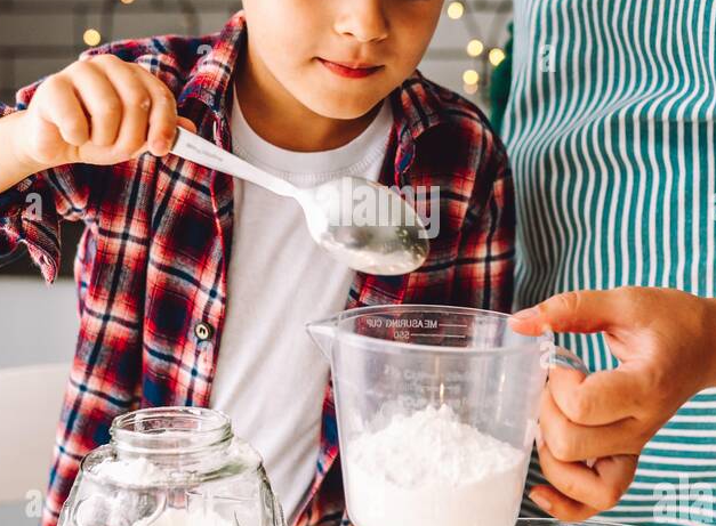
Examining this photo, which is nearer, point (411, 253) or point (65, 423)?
point (411, 253)

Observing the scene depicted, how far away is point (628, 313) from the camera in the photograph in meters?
0.62

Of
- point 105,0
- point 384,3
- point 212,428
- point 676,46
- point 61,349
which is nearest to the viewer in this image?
point 212,428

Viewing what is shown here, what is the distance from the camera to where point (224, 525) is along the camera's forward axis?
0.57m

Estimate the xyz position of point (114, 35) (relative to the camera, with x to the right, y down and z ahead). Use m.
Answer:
(-0.54, -0.50, 2.53)

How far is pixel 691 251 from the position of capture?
3.02ft

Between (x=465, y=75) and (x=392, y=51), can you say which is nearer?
(x=392, y=51)

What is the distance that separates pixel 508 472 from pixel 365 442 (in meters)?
0.08

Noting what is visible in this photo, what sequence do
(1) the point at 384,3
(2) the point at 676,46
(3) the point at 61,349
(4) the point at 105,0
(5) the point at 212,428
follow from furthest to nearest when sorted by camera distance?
(4) the point at 105,0 → (3) the point at 61,349 → (2) the point at 676,46 → (1) the point at 384,3 → (5) the point at 212,428

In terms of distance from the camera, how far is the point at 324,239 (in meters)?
0.79

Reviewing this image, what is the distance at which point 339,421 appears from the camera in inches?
24.1

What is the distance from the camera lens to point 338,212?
0.78 meters

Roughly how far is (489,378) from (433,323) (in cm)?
10

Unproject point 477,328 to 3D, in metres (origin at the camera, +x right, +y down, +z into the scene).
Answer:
(0.07, 0.04, 0.66)

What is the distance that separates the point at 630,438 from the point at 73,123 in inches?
14.5

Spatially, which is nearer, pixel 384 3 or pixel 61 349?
pixel 384 3

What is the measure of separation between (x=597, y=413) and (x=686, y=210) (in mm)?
361

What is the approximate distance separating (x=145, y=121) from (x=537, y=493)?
0.31m

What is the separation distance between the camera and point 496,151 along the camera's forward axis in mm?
1015

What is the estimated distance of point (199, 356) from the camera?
0.95 m

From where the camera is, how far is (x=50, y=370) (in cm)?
123

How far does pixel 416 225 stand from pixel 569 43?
0.31m

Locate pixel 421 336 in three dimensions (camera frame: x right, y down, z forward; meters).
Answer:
(0.04, 0.04, 0.66)
